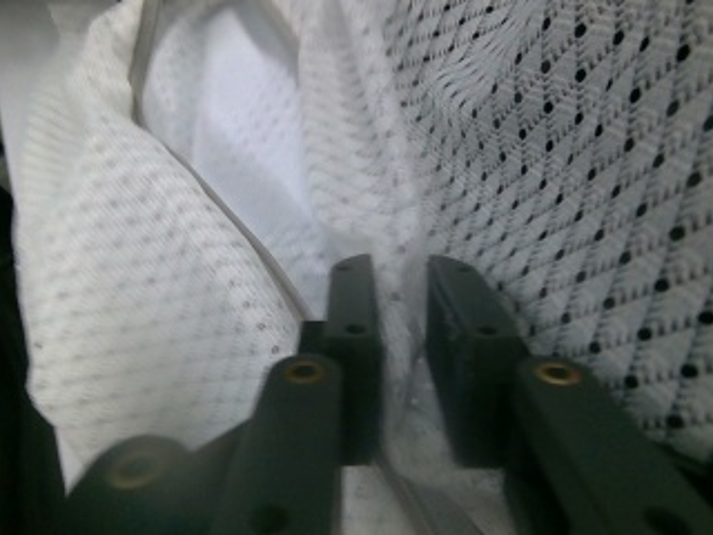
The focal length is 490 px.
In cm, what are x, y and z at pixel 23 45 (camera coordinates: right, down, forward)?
(-15.7, -10.4, 22.6)

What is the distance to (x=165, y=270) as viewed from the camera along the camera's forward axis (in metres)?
0.15

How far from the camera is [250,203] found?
16.7 centimetres

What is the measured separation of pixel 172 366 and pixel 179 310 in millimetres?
17

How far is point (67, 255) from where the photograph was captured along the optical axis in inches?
6.34

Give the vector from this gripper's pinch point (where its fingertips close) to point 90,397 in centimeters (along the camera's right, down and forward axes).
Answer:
(-8.2, 2.9, 2.0)

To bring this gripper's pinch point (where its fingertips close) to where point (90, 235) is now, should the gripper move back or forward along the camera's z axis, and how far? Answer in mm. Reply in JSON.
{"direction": "forward", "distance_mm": 51}

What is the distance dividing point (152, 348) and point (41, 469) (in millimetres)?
146

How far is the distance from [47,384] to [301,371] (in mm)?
101

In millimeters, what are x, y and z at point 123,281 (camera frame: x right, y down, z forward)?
(-74, 5, 154)

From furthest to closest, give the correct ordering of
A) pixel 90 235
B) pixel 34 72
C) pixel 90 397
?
pixel 34 72 → pixel 90 235 → pixel 90 397

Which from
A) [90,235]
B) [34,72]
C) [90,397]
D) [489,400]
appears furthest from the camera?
[34,72]

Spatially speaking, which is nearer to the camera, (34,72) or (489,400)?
(489,400)

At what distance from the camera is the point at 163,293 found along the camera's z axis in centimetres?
14.8

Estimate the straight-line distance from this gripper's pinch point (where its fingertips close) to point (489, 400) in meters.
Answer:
0.04

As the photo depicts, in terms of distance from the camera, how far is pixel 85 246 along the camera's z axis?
0.16 meters

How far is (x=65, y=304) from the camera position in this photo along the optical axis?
150 millimetres

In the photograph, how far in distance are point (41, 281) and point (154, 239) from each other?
0.128ft

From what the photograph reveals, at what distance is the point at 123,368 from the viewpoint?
138 mm

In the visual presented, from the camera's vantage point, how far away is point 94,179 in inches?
6.64

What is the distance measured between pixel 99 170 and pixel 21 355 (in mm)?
150

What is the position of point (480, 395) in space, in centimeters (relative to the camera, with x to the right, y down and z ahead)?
(1.9, 2.0, 7.5)

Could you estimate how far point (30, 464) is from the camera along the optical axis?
227mm

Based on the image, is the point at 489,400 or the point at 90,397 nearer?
the point at 489,400

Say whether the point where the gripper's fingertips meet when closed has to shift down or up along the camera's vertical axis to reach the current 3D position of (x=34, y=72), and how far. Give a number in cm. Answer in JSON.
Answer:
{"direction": "up", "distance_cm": 9.4}
